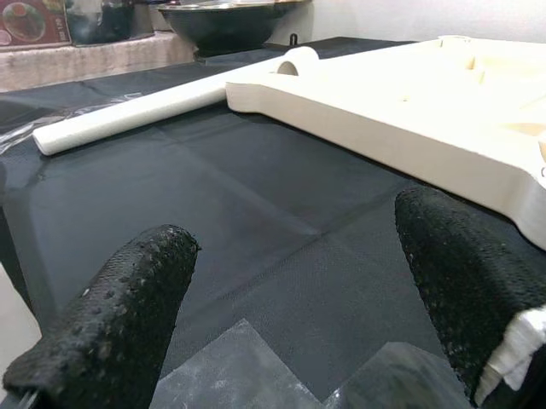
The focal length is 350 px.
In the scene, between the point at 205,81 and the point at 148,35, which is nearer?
the point at 205,81

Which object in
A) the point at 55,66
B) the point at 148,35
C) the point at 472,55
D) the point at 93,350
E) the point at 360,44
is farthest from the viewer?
the point at 148,35

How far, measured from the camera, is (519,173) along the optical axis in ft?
0.71

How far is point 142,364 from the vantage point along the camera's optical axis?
0.07 meters

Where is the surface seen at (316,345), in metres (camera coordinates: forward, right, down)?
(0.148, 0.017, 0.061)

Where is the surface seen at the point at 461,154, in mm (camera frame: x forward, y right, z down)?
(244, 131, -35)

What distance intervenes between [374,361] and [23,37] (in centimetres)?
117.4

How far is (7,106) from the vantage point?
46.1 centimetres

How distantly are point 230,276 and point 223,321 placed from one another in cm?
3.0

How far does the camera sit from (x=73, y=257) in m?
0.20

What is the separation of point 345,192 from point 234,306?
128 millimetres

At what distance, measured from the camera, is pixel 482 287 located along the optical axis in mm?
63

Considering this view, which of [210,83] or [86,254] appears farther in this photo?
[210,83]

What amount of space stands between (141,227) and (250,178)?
0.09 meters

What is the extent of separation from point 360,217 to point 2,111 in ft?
1.57

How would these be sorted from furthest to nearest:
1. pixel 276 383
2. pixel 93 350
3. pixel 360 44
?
1. pixel 360 44
2. pixel 276 383
3. pixel 93 350

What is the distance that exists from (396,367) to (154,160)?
254 millimetres

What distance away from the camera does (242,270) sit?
7.43 inches

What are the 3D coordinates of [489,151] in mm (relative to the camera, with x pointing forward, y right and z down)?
(236, 146, -36)

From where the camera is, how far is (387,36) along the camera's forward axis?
87.4 centimetres

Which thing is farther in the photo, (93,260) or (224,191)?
(224,191)

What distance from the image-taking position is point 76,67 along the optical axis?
985 millimetres

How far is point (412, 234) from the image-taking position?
0.09 meters
